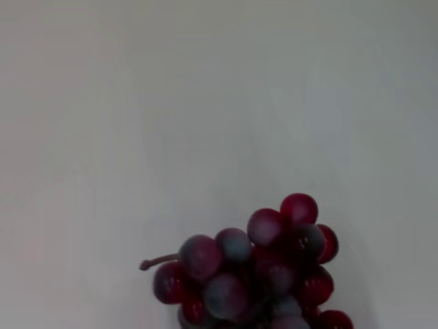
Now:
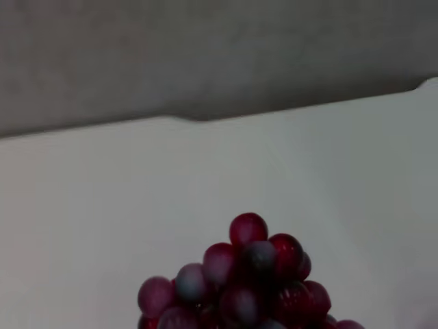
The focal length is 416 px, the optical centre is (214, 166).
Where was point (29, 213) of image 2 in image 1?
[23, 58]
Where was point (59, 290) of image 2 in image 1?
[67, 150]
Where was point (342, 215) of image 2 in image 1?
[436, 43]
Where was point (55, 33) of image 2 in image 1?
out of view
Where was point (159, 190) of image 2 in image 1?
[183, 21]
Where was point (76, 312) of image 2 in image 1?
[89, 174]
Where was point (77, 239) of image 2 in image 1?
[84, 88]
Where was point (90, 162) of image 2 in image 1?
out of view
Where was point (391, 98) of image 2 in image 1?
out of view
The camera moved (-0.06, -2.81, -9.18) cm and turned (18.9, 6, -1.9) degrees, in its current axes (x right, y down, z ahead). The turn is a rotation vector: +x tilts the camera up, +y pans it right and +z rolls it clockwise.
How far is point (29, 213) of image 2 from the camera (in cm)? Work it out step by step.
Match in image 1: (23, 58)
Lens distortion: small
Corrected for the turn = (23, 58) rotated by (-18.9, -6, 1.9) degrees = (-24, 189)
Parallax in x = -24 - 29 = -53 px
Pixels from centre = -24 - 214 = -238 px
Depth = (focal length · move right - pixels from centre · move ahead) / parallax = (416 · (-0.06) - (-238) · (-9.18)) / (-53) = (-24.96 - 2184.84) / (-53) = -2209.8 / (-53) = 41.7 cm
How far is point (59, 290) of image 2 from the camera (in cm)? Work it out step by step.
Match in image 1: (67, 150)
Lens distortion: small
Corrected for the turn = (67, 150) rotated by (-18.9, -6, 1.9) degrees = (6, 287)
Parallax in x = 6 - 59 = -53 px
Pixels from centre = 6 - 214 = -208 px
Depth = (focal length · move right - pixels from centre · move ahead) / parallax = (416 · (-0.06) - (-208) · (-9.18)) / (-53) = (-24.96 - 1909.44) / (-53) = -1934.4 / (-53) = 36.5 cm
